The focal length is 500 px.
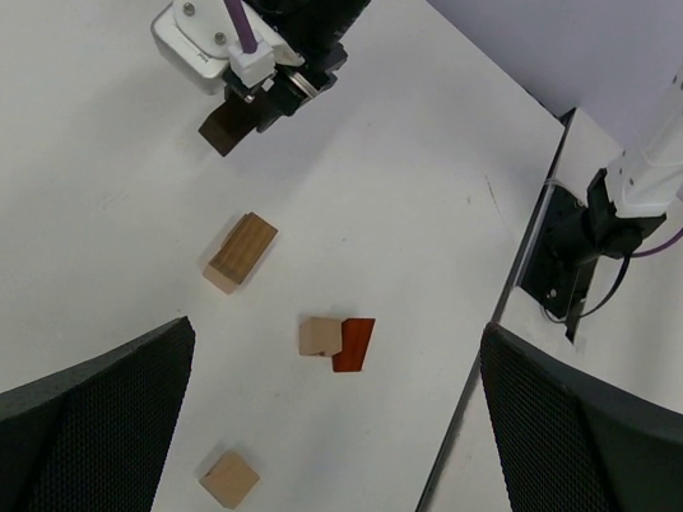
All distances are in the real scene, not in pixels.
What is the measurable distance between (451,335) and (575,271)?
227 mm

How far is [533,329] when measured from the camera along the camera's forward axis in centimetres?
59.2

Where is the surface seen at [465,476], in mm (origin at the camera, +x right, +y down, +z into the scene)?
(123, 219, 482)

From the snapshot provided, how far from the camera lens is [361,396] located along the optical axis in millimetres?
471

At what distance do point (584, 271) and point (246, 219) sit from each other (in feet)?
1.57

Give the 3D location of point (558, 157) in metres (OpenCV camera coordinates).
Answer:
(0.326, -0.148, 0.741)

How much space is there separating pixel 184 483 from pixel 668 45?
803 mm

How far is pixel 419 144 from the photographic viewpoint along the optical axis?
2.066 ft

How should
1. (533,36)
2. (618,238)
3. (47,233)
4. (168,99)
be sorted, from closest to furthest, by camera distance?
(47,233) → (168,99) → (618,238) → (533,36)

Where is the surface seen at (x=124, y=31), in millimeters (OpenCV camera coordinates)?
(-218, -226, 509)

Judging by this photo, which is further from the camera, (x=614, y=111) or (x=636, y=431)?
(x=614, y=111)

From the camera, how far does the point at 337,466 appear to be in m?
0.43

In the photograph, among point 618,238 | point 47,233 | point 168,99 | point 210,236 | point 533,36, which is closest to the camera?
point 47,233

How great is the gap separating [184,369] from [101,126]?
0.39 m

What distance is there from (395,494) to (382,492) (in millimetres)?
14

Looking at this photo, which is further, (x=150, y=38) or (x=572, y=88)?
(x=572, y=88)

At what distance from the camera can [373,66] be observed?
2.120 feet

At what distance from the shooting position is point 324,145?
0.56 metres

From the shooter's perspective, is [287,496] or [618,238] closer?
[287,496]

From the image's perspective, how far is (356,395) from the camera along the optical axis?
1.537 ft

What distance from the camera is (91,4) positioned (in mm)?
504

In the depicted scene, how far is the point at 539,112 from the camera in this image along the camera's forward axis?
771 millimetres

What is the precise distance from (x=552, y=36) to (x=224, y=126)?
58.4 centimetres
